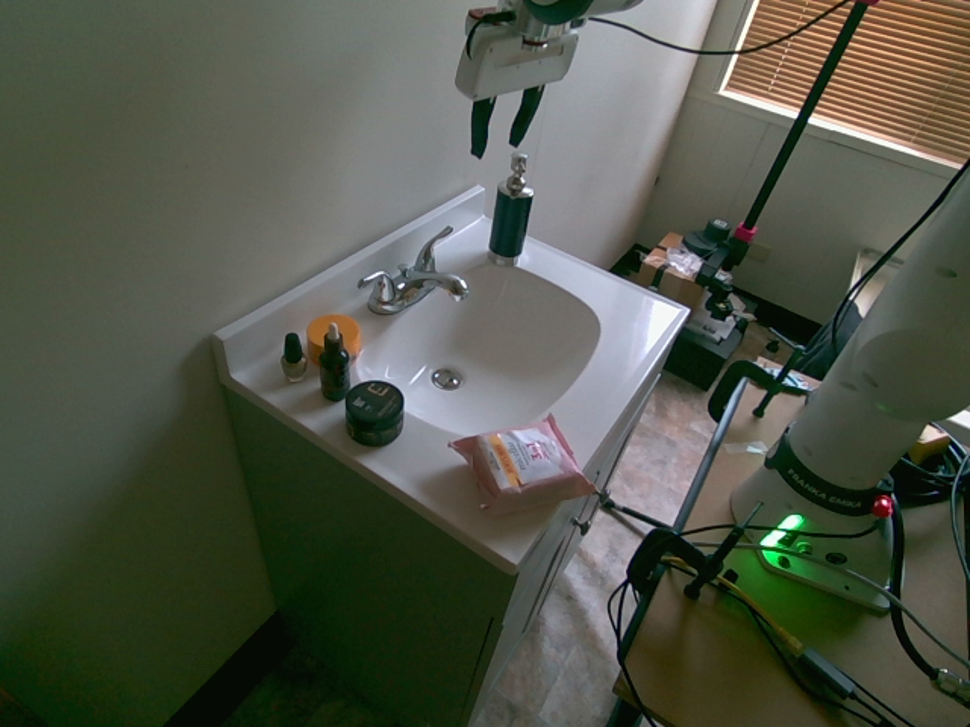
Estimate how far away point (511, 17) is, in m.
0.734
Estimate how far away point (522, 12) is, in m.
0.725
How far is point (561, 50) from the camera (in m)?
0.832
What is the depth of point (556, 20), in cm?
62.4
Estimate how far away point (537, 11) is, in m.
0.622
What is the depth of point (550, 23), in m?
0.633
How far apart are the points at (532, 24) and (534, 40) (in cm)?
2.8
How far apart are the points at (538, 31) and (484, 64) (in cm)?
8.0
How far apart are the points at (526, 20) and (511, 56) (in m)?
0.049
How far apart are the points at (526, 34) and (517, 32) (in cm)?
1.2
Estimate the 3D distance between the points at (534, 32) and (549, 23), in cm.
11.7
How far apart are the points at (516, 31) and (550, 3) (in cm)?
14.5
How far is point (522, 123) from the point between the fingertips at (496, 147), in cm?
5.2
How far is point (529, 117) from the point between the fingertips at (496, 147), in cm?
6.5
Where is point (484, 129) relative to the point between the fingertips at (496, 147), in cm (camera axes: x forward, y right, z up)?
-6.6, -1.8, 0.1
